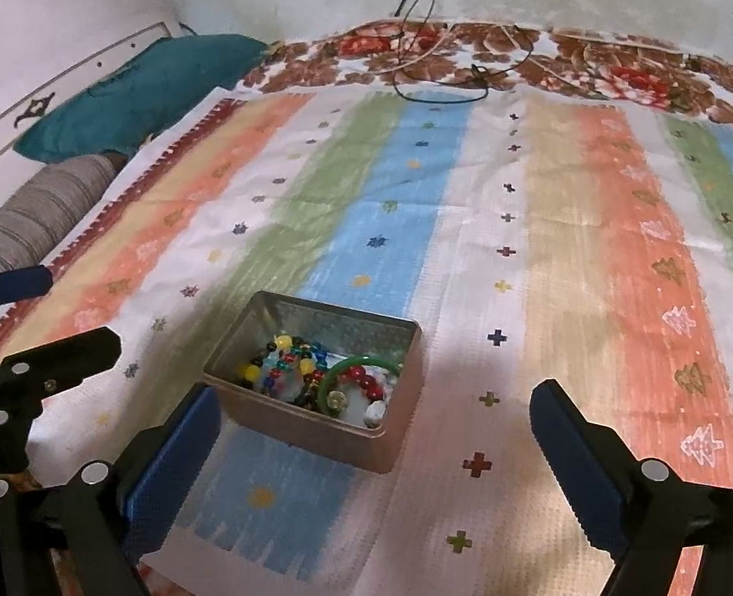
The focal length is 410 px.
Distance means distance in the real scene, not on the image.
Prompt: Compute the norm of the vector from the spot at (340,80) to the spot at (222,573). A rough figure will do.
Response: 0.91 meters.

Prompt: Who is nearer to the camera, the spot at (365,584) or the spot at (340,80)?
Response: The spot at (365,584).

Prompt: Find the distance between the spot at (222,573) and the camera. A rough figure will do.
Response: 0.21 meters.

